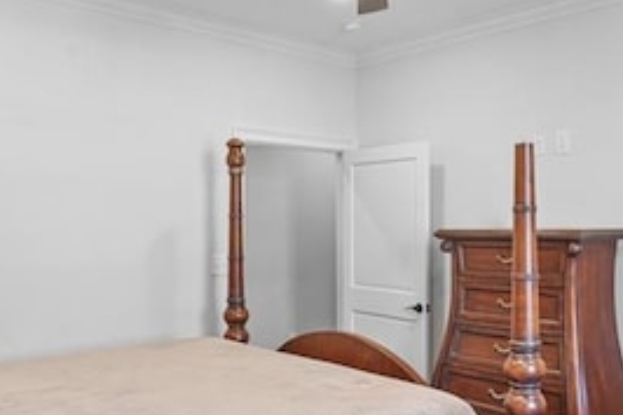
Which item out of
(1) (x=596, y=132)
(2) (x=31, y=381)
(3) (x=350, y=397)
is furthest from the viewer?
(1) (x=596, y=132)

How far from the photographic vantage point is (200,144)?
4256mm

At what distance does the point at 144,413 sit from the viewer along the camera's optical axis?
7.31 feet

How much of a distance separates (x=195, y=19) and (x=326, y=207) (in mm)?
2273

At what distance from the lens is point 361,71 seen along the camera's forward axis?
503 centimetres

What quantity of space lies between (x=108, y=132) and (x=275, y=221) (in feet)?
6.63

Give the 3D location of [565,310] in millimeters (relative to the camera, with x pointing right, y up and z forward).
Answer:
(1236, -500, 3137)

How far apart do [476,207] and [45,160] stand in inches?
96.6

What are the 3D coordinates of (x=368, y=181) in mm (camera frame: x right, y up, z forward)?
(418, 172, 4683)

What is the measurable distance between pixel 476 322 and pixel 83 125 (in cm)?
235

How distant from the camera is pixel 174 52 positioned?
4.18 m

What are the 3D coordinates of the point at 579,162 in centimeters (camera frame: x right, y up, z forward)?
(151, 25, 364)

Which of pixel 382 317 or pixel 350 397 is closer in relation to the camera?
pixel 350 397

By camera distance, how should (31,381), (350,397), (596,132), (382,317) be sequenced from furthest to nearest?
(382,317) → (596,132) → (31,381) → (350,397)

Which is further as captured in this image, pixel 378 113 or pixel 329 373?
pixel 378 113

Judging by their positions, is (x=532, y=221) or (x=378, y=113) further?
(x=378, y=113)

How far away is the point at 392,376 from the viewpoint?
267 cm

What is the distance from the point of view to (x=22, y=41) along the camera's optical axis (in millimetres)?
3692

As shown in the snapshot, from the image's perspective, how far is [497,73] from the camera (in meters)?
4.08

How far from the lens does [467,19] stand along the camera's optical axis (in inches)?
162

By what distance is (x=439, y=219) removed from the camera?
4.42 meters

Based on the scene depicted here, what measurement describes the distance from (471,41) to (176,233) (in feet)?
7.11

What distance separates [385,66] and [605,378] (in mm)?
2639
